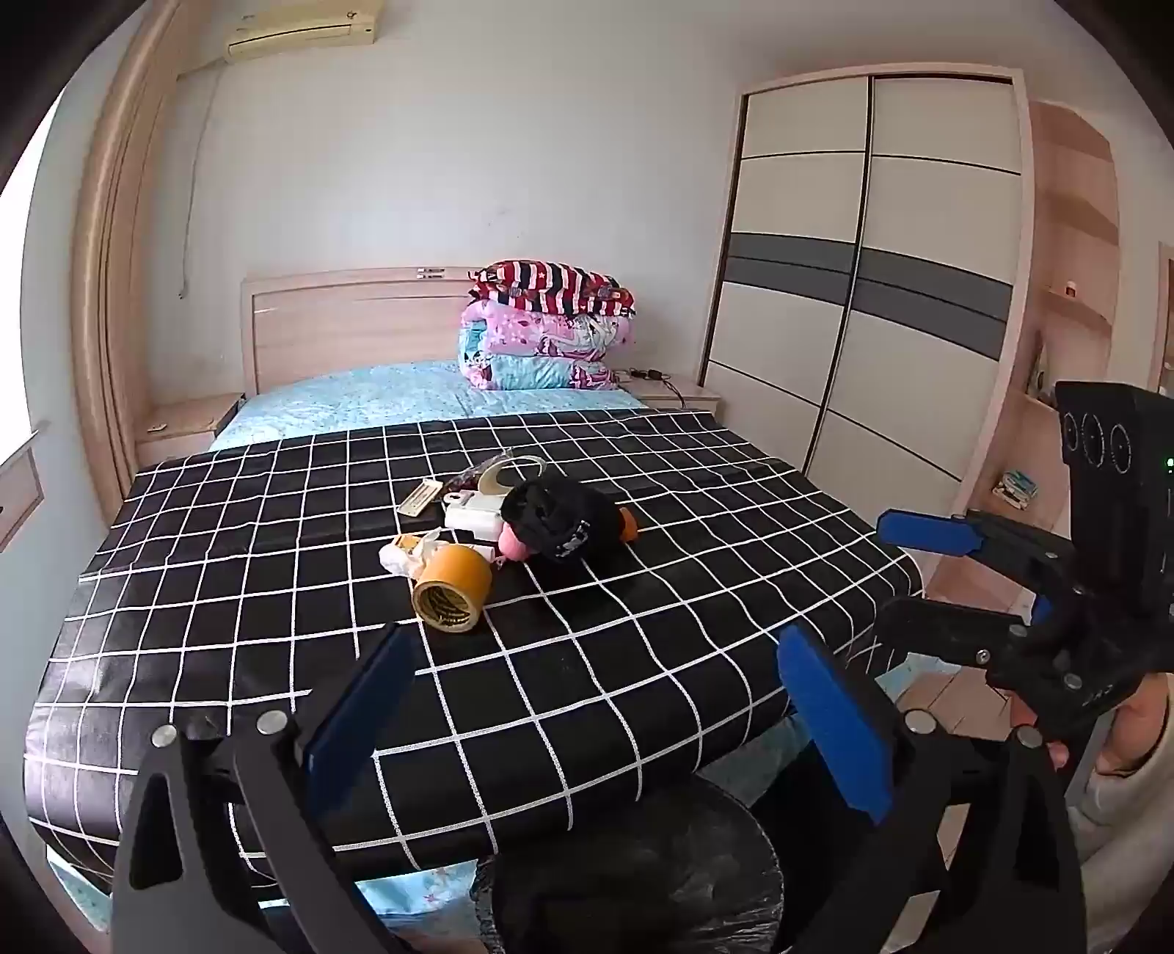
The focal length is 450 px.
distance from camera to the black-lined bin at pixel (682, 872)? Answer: ~30.8 cm
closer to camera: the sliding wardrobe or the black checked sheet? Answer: the black checked sheet
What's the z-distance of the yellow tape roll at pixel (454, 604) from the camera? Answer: ~30.1 cm
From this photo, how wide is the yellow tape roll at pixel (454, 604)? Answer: ~4.6 cm
